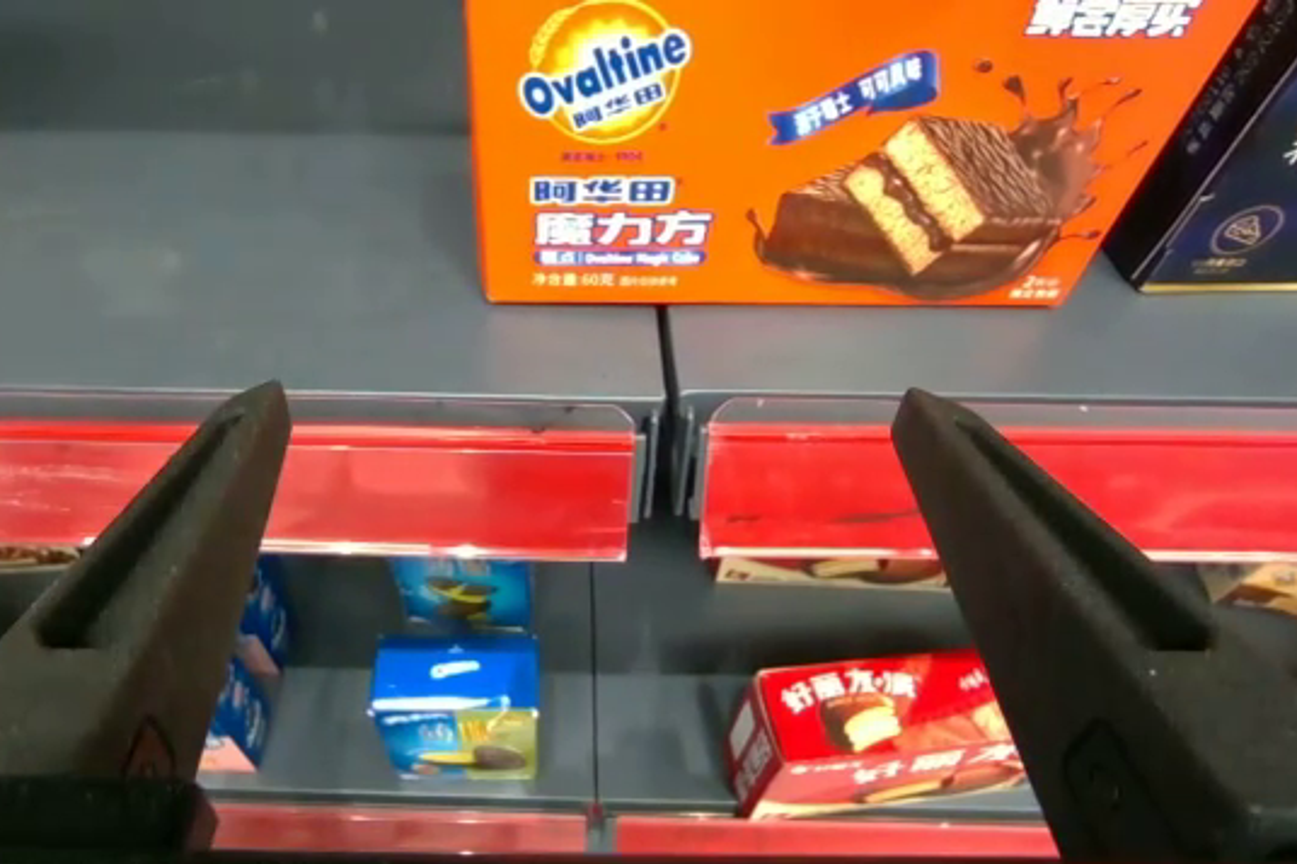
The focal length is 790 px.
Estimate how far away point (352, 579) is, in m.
0.638
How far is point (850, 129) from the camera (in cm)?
19.2
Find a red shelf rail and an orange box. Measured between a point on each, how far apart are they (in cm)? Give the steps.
Red shelf rail: at (376, 485), depth ~ 21.6 cm
Orange box: at (811, 146), depth ~ 19.6 cm
Difference across the image ~ 14.1 cm
Depth difference = 21.6 - 19.6 = 2.0 cm
Distance = sqrt(difference across the image**2 + depth difference**2) = sqrt(14.1**2 + 2.0**2) = 14.2 cm
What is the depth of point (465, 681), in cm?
45.5
